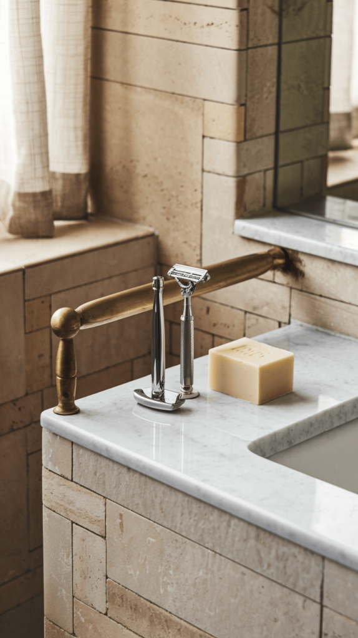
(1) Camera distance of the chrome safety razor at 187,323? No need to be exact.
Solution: 108 centimeters
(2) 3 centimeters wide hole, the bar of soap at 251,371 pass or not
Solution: no
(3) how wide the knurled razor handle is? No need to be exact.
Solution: 1 centimeter
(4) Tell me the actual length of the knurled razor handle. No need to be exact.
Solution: 6 centimeters
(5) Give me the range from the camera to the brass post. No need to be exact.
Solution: 108 centimeters
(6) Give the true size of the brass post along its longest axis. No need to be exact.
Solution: 9 centimeters
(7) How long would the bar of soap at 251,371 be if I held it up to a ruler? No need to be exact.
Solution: 7 centimeters
